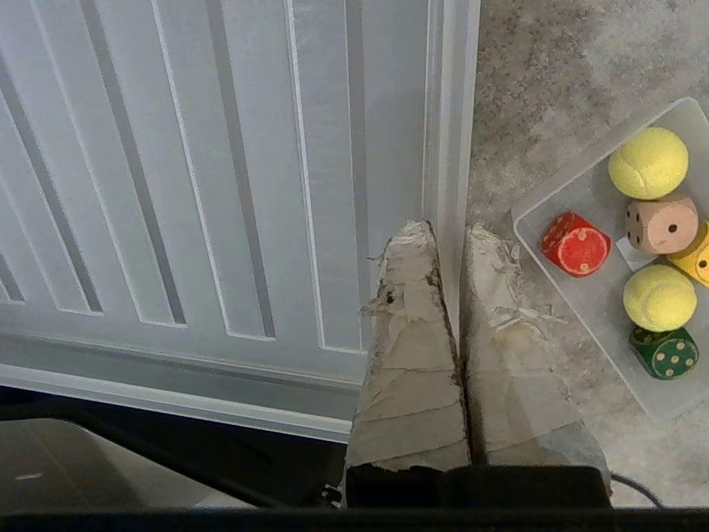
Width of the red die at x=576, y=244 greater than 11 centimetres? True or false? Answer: false
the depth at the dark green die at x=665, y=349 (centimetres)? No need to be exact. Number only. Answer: 47
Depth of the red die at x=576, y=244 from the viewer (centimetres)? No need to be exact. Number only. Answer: 44
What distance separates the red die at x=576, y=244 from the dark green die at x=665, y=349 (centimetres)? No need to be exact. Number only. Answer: 15
